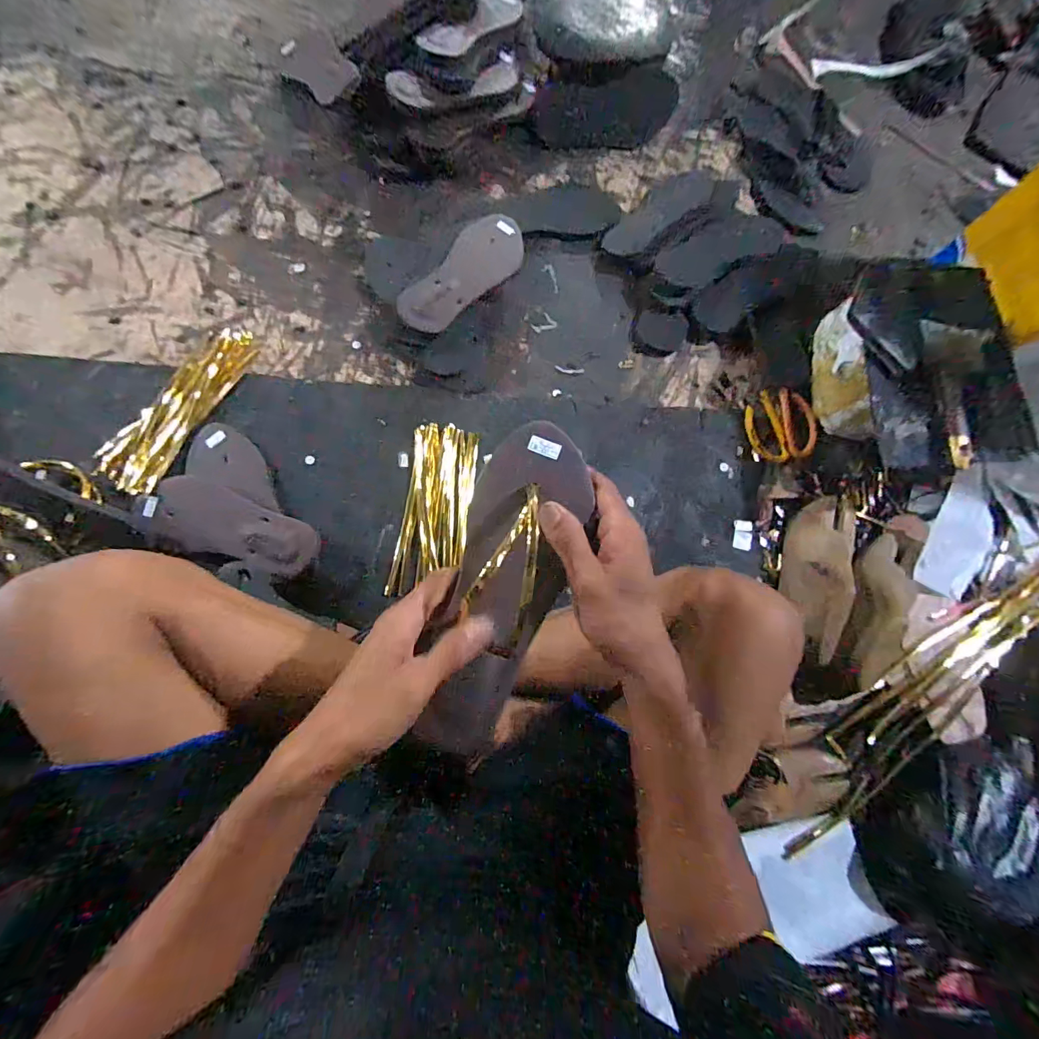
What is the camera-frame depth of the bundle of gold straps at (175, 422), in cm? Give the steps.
Edges: (240, 328), (115, 490)
Real size across the view ≈ 26.8 cm
Size in pixels = √((240 - 115)² + (490 - 328)²) = 205 px
Focal length ≈ 450 px
Depth = focal length · real size / size in pixels = 450 · 26.8 / 205 = 58.8 cm
